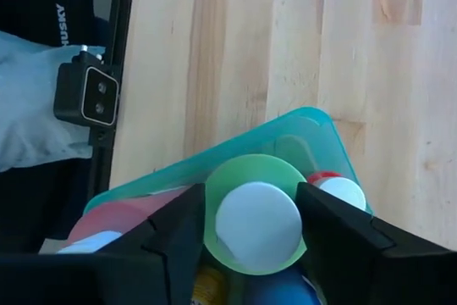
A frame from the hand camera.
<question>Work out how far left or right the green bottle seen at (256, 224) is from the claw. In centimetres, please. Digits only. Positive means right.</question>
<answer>-0.2</answer>
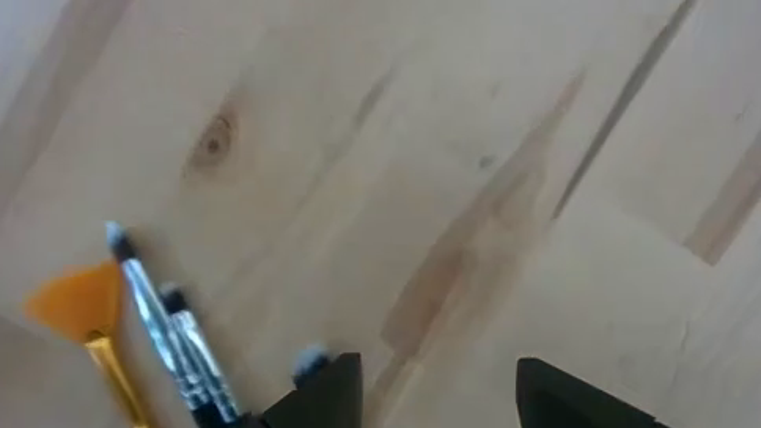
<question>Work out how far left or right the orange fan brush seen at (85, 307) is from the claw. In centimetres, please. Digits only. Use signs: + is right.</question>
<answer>-9.0</answer>
